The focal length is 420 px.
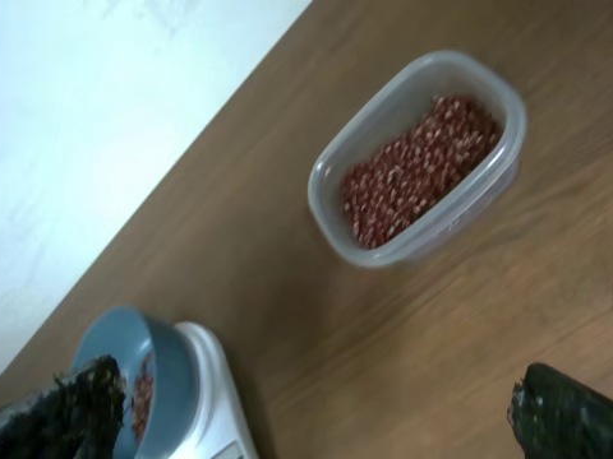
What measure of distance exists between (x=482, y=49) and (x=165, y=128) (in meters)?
0.43

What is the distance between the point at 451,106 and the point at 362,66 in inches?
6.46

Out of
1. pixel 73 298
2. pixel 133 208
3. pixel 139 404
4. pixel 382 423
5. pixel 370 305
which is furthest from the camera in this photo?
pixel 73 298

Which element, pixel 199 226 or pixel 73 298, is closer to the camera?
pixel 199 226

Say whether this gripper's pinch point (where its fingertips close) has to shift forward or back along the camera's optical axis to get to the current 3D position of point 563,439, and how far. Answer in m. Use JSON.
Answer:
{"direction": "back", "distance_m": 0.018}

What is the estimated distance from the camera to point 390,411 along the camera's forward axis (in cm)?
32.4

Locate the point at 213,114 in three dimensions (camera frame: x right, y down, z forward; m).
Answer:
(-0.135, -0.170, 0.616)

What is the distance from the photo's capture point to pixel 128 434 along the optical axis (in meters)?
0.45

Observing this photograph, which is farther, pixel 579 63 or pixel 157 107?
pixel 157 107

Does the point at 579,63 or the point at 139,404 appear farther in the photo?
the point at 139,404

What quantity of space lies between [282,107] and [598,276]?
389 mm

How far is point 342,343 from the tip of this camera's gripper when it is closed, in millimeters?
284

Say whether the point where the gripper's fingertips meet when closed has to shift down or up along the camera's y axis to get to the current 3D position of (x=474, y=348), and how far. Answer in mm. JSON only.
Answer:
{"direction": "down", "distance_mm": 53}

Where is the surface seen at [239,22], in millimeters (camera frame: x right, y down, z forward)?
(-85, -265, 531)

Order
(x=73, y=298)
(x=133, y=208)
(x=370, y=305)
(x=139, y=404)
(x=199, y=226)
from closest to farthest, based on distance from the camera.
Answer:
(x=370, y=305) → (x=139, y=404) → (x=199, y=226) → (x=133, y=208) → (x=73, y=298)

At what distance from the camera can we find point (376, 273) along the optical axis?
368 mm

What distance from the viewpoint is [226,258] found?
1.666 feet

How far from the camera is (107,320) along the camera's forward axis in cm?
44.9

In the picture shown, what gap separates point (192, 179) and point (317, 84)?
9.29 inches

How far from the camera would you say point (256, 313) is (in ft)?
1.48

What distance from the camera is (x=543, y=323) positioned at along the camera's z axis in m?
0.27

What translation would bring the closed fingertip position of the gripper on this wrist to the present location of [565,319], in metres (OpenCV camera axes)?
(0.167, 0.025, 0.171)

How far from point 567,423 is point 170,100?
59.2cm

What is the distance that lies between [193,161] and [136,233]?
0.516 feet

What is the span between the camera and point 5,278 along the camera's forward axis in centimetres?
69.5

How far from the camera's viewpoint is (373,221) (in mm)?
326

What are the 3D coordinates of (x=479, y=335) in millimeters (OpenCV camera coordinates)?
(127, 78, 298)
